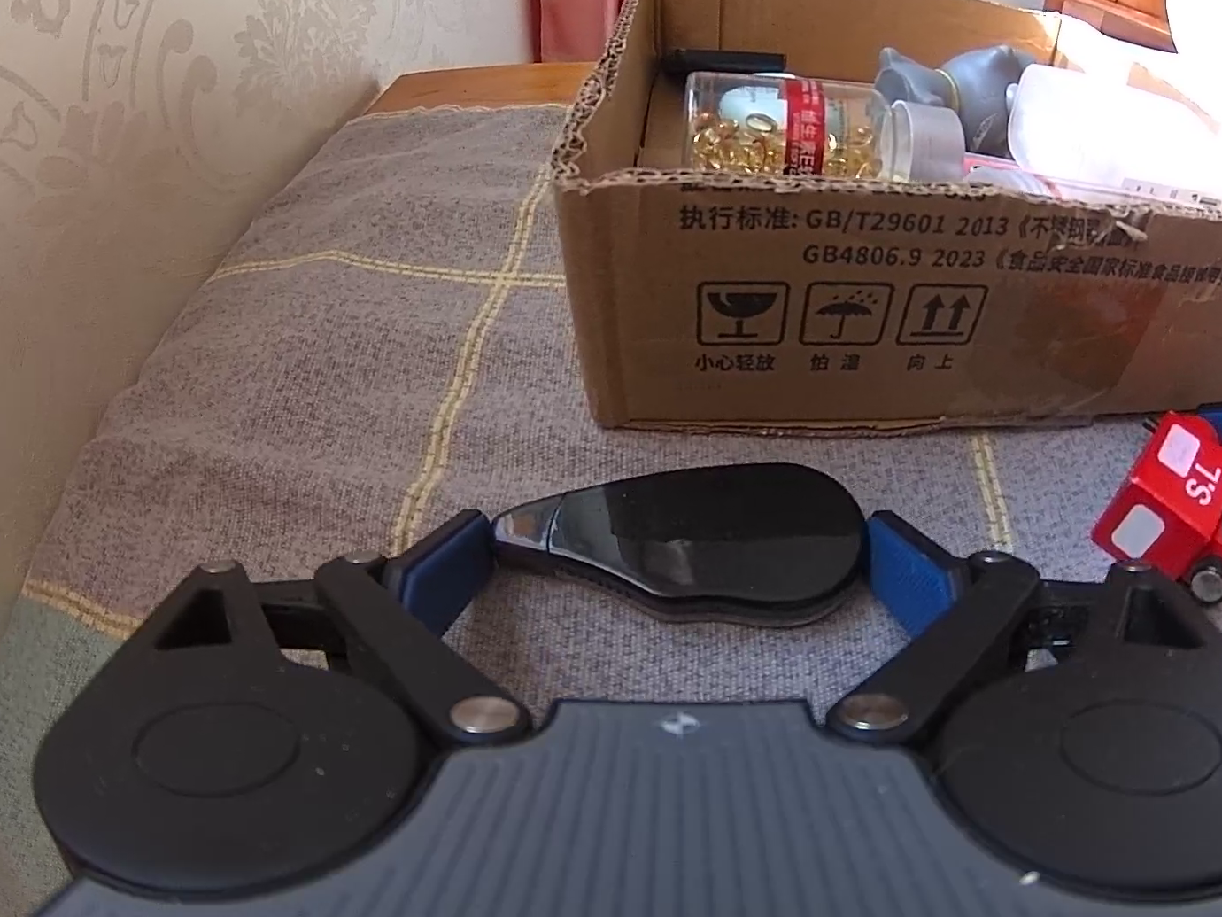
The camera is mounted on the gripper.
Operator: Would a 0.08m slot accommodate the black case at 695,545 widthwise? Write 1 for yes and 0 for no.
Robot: 1
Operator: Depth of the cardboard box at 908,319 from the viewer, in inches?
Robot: 5.9in
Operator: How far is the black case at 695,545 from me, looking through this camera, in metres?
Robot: 0.138m
